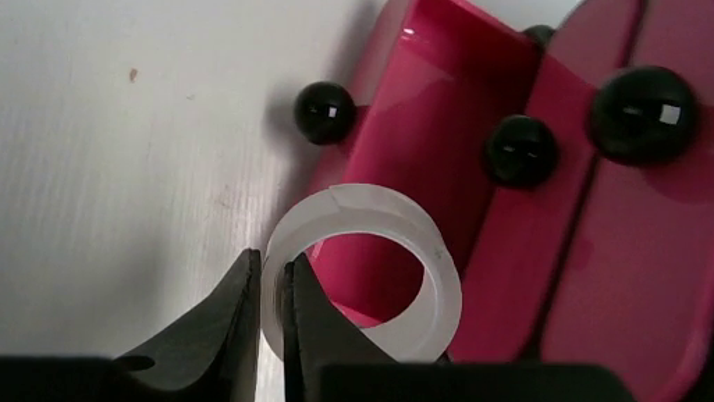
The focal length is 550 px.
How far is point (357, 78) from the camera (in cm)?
29.0
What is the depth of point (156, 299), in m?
0.264
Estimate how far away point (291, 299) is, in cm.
10.7
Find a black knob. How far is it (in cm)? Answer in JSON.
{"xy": [642, 114], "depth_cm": 15.9}
